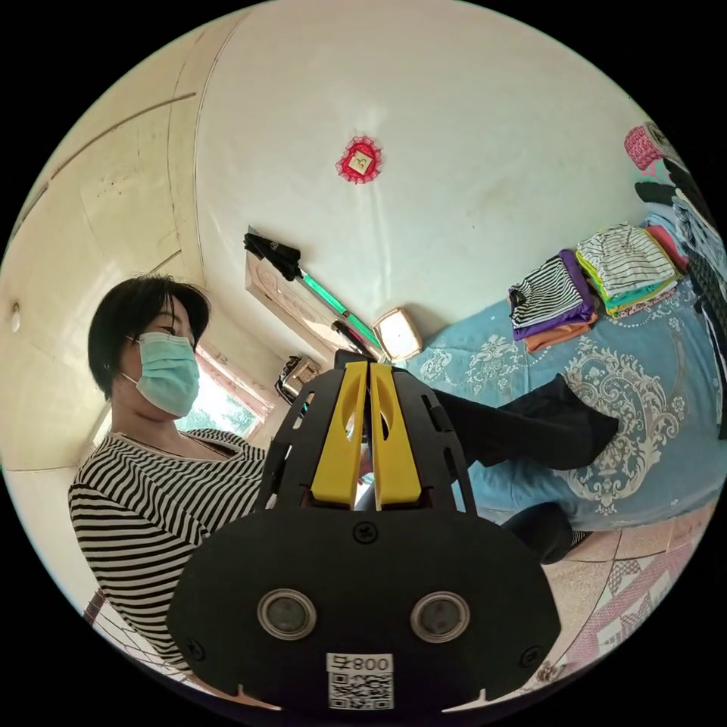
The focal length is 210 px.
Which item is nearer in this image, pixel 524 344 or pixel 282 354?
pixel 524 344

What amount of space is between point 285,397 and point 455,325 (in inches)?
109.23

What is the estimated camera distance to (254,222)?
1.590 metres

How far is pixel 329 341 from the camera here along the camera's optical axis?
255.4cm

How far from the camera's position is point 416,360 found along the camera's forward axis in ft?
5.115

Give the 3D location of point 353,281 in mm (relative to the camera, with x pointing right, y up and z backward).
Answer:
(-108, 716, -1658)

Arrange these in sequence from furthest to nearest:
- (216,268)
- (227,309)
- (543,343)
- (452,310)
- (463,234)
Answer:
(227,309) → (216,268) → (452,310) → (463,234) → (543,343)

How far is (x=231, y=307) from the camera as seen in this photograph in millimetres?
3249

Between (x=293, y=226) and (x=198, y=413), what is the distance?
3431 mm

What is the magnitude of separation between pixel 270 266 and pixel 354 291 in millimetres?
993

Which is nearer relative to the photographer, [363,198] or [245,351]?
[363,198]

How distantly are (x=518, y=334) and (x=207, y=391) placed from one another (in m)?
4.222

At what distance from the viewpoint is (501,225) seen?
31.41 inches

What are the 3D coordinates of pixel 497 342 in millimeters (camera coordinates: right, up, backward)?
(658, 130, -943)

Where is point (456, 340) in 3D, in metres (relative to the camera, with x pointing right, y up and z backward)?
(0.578, 0.180, -1.284)

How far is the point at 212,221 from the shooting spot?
1.805 metres

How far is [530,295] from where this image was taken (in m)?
0.746

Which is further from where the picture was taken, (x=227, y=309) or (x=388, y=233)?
(x=227, y=309)

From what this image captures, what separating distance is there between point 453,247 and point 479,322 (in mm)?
477

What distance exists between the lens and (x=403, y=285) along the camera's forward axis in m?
1.440

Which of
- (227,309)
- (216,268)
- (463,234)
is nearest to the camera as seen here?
(463,234)

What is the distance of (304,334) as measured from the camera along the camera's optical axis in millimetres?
2744

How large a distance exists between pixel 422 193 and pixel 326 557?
1.335 meters
